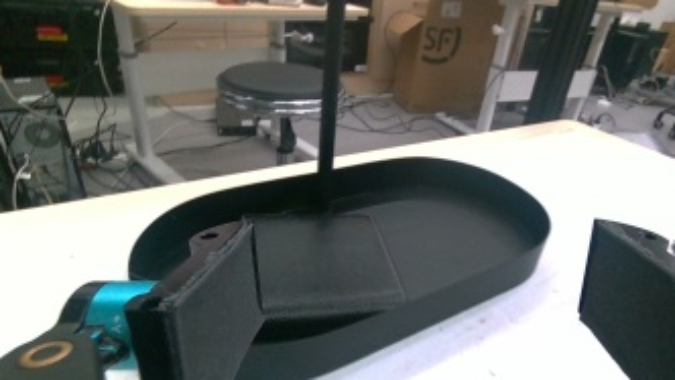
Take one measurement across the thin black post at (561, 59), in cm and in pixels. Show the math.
Actual size ≈ 10.4 cm
Endpoints: (545, 55), (578, 65)
Apparent size = √((578 - 545)² + (65 - 55)²) = 34 px
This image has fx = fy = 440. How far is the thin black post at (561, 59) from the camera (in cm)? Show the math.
Distance = focal length × actual size / apparent size = 440 × 10.4 / 34 = 134.6 cm
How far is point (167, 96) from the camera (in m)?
2.178
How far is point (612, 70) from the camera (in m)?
3.418
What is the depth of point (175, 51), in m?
1.655
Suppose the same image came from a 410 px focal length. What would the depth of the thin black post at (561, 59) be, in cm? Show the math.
Distance = focal length × actual size / apparent size = 410 × 10.4 / 34 = 125.4 cm
